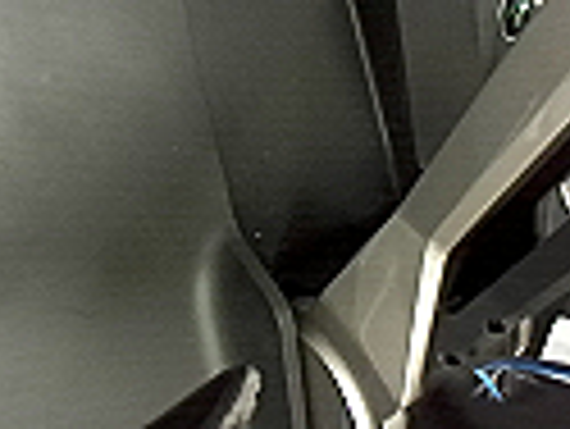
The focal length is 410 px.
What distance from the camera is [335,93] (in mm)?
350

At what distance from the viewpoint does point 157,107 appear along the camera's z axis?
23.6 cm

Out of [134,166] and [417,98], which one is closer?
[134,166]

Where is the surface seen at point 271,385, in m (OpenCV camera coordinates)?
(-0.008, 0.107, 0.252)

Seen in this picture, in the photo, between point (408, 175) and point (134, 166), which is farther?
point (408, 175)

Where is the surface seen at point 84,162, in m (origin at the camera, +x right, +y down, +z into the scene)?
(-0.103, -0.027, 0.216)

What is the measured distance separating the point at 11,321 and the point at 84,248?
0.05 m

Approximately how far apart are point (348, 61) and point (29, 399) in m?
0.33

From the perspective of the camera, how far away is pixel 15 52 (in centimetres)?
19.8

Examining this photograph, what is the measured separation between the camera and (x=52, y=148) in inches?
8.20

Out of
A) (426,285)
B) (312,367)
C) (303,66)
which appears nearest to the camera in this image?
(426,285)

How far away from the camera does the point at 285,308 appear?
9.34 inches

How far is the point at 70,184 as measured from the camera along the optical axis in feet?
0.70

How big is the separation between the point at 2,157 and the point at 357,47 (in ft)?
0.94

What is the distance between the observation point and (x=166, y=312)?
0.24m

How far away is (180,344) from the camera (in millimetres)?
247

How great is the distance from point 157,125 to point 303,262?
157 mm

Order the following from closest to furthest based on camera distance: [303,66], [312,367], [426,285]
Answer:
[426,285], [312,367], [303,66]

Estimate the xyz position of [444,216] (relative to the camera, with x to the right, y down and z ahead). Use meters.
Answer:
(0.075, 0.001, 0.187)

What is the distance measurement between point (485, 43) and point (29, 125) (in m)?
0.41

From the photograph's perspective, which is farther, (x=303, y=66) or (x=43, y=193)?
(x=303, y=66)

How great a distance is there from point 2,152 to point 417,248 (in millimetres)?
202

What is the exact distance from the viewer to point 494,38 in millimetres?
420
